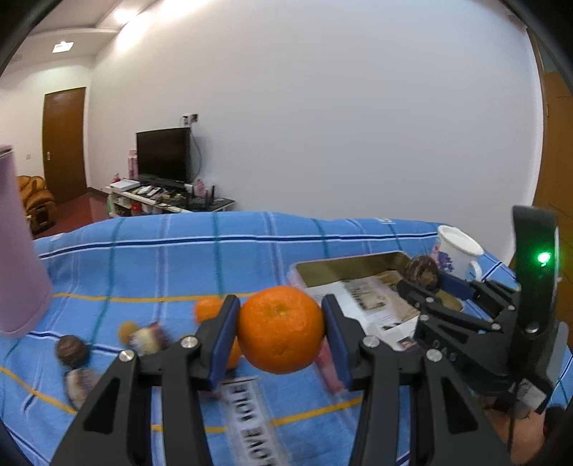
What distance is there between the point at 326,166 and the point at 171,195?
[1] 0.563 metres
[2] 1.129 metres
2
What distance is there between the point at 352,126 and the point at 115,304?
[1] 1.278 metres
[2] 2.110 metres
1
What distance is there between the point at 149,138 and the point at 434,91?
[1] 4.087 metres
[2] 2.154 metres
2
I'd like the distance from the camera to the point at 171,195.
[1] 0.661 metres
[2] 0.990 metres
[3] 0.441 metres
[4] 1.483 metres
4
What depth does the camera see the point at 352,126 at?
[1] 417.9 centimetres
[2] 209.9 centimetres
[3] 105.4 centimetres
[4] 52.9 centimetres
3
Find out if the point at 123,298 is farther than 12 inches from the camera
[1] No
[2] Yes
1
